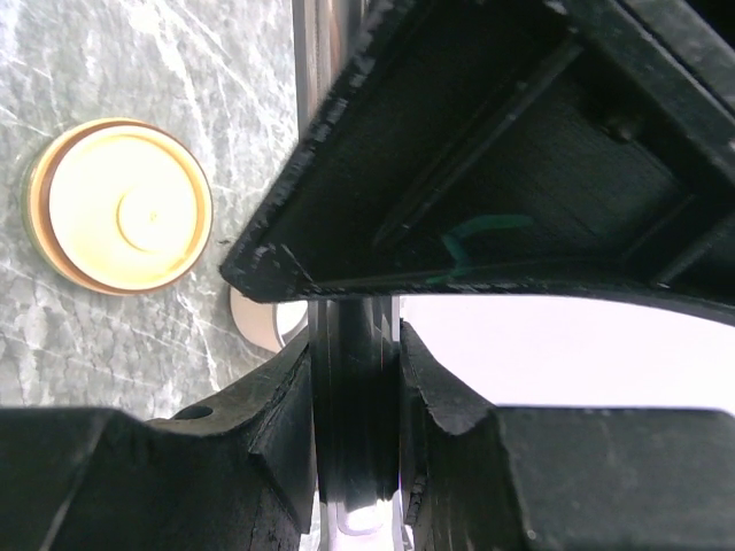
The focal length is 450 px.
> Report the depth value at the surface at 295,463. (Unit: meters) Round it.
0.09 m
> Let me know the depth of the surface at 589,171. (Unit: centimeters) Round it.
7 cm
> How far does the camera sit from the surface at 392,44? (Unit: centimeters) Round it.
7 cm
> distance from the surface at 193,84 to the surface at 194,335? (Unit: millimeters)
200 mm
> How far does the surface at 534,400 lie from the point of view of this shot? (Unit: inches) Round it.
24 in
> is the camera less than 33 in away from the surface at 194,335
yes
